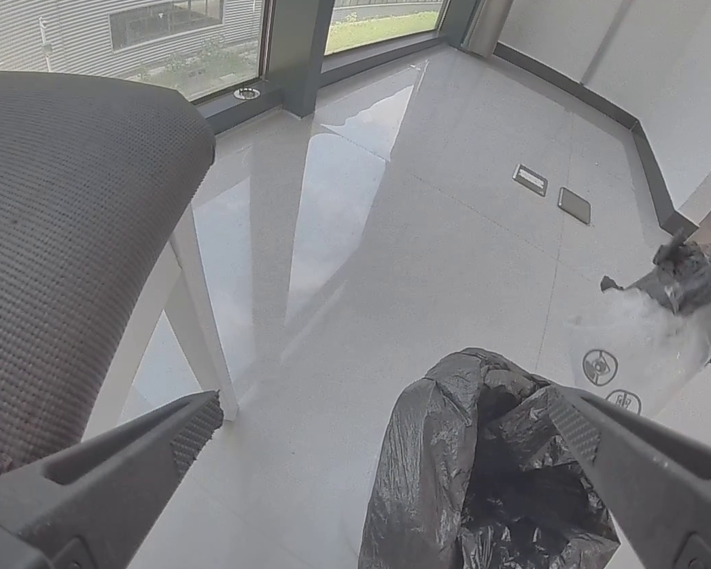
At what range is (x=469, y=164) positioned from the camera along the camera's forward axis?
3.220 feet

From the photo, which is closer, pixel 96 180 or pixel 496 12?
pixel 96 180

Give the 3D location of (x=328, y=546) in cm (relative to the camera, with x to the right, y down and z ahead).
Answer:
(-3.7, 33.8, 40.6)

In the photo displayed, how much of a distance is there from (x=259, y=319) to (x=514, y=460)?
1.360 ft

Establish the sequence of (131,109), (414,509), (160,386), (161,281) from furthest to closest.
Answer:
1. (160,386)
2. (414,509)
3. (161,281)
4. (131,109)

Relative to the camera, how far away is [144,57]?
57.5cm

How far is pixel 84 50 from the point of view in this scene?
459mm

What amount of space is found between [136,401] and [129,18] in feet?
2.224

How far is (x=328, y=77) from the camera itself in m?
1.041

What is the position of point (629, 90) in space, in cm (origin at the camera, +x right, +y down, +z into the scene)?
(174.7, -117.0, 162.7)

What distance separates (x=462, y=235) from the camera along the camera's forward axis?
0.790 meters

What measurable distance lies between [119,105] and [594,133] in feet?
6.722

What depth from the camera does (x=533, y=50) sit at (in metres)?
1.798

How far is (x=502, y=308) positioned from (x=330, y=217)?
404 millimetres

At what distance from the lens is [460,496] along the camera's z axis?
0.243 m

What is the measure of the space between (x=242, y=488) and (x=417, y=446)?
293 mm

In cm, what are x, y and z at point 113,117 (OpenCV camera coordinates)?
(-9.3, -6.0, 10.9)

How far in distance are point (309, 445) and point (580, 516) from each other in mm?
341

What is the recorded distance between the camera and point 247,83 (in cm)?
86.0

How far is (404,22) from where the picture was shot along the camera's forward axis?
140.8 centimetres

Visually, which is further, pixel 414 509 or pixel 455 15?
pixel 455 15

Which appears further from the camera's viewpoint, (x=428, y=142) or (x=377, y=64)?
(x=377, y=64)

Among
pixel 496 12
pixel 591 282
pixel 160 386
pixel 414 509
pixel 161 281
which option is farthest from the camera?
pixel 496 12
